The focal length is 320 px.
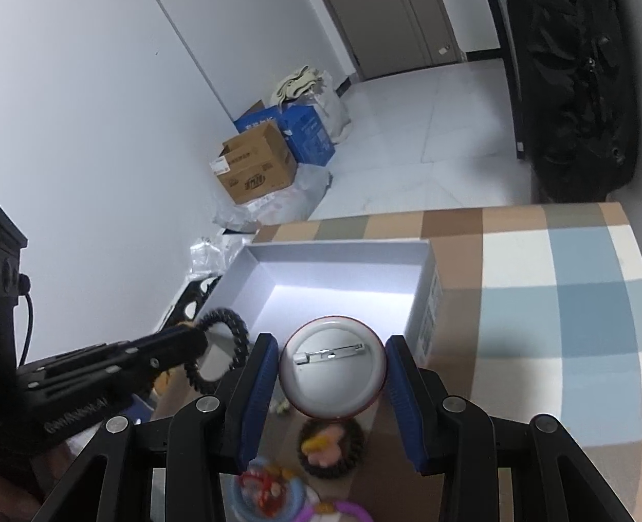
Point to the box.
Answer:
(422, 315)

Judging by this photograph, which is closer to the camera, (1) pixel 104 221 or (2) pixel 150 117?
(1) pixel 104 221

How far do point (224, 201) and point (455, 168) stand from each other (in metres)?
0.91

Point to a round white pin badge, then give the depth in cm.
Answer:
(333, 369), 10.9 cm

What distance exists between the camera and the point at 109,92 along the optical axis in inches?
30.73

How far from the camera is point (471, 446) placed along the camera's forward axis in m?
0.05

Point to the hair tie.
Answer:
[234, 341]

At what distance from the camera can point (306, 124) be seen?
1273 mm

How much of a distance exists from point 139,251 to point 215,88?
0.77m

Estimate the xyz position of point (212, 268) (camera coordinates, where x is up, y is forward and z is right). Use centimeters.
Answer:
(-2.6, 109.7, -39.1)

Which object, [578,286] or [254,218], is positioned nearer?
[578,286]

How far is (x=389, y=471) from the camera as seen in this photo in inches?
6.50

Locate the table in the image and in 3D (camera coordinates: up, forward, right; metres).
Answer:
(555, 315), at (-0.039, 0.179, 0.168)

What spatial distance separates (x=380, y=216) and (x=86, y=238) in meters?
0.90

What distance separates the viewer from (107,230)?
33.08 inches

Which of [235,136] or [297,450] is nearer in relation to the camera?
[297,450]

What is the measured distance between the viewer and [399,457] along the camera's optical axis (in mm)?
169

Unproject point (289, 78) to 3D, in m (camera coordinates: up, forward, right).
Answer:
(0.857, 1.316, -0.154)

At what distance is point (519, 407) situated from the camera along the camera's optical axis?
0.15 meters

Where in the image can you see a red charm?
(268, 495)

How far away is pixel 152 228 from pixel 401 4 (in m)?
2.13

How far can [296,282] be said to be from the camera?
31.1 cm
